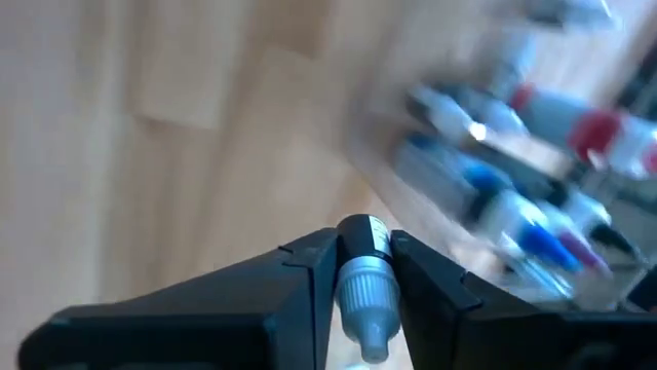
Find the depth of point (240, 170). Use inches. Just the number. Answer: 7.6
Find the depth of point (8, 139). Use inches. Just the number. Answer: 5.4
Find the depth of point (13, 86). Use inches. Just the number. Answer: 5.2
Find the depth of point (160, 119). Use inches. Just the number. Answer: 6.3
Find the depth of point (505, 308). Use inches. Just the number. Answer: 2.3
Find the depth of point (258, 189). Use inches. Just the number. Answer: 8.1
